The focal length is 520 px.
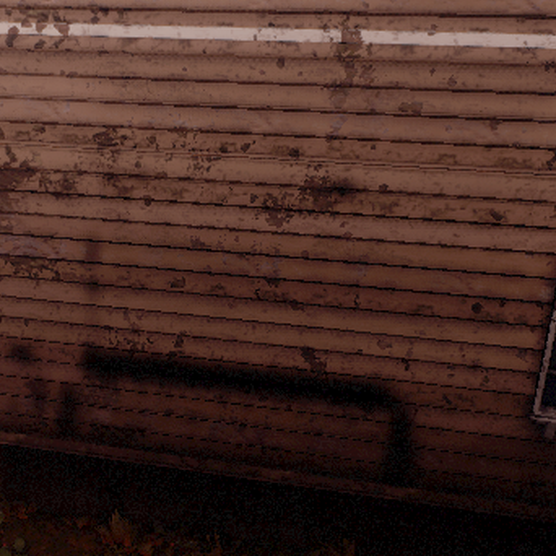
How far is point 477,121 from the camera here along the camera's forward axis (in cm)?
469

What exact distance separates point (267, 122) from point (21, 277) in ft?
9.36

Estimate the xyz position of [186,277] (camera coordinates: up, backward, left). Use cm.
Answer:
(-1, -496, 91)

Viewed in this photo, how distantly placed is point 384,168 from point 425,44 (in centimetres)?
102

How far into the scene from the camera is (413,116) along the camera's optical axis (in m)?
4.70

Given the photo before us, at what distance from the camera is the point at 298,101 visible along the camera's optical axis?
15.5 ft

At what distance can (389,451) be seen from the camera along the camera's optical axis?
5.09 metres

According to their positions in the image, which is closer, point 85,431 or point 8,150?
point 8,150

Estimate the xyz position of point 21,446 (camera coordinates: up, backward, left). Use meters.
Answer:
(-1.80, -5.17, 2.73)

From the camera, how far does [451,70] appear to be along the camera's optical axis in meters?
4.64

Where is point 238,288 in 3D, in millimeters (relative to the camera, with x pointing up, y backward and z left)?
(-116, -4950, 402)

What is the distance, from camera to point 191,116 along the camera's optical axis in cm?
477

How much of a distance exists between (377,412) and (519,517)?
69.4 inches

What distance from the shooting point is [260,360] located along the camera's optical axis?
16.5ft

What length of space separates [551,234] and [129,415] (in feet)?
14.0

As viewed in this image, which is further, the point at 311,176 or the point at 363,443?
the point at 363,443

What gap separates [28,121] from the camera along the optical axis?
4.83 meters

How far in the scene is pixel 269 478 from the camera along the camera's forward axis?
16.6 ft

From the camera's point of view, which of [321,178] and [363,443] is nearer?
[321,178]

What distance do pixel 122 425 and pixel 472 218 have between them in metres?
3.88

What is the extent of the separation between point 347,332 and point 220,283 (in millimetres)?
1282
